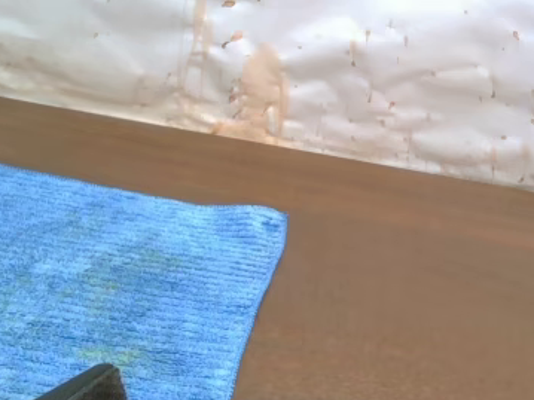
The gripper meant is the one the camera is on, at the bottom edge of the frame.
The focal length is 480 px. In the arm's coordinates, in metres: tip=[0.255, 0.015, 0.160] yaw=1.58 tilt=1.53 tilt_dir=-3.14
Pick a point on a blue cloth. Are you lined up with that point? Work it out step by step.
Blue cloth: pixel (49, 274)
Spot straight below the gripper: below the picture
Gap right in the picture ~ -0.196 m
Gap up in the picture ~ 0.204 m
Picture right, in the arm's axes = (cos(yaw), sin(yaw)) = (cos(1.58), sin(1.58)) = (-0.009, 1.000)
Picture up, in the arm's axes = (-sin(yaw), cos(yaw)) = (-1.000, -0.009)
Move = gap right * picture right + gap up * picture up = -0.196 * (-0.009, 1.000) + 0.204 * (-1.000, -0.009) = (-0.202, -0.198) m
New position = tip + move = (0.255, 0.015) + (-0.202, -0.198) = (0.053, -0.183) m
Length of the move = sqrt((-0.202)**2 + (-0.198)**2) = 0.283 m
Lined up (within 0.02 m)? 0.283 >= 0.02, so no
